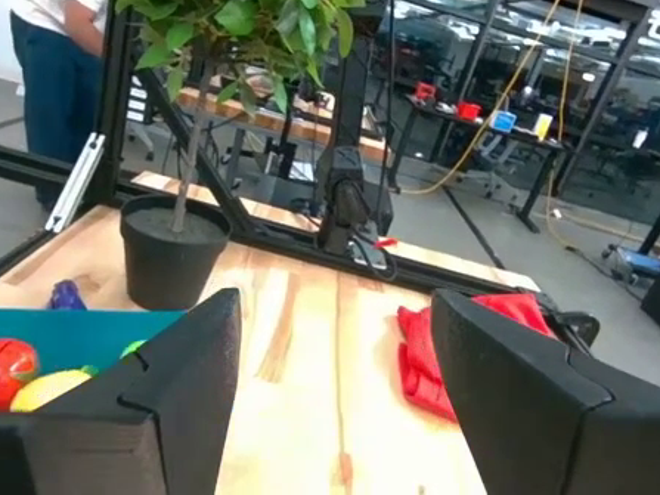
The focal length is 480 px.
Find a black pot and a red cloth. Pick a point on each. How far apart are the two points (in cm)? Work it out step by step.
Black pot: at (169, 265), depth: about 48.8 cm
Red cloth: at (418, 368), depth: about 52.8 cm
Gap across the image: about 28.7 cm
Depth gap = 52.8 - 48.8 = 4.0 cm
Total distance = sqrt(gap across the image^2 + depth gap^2) = sqrt(28.7^2 + 4.0^2) = 29.0 cm
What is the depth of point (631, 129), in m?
4.32
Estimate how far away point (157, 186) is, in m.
0.82
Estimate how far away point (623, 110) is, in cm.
427.9
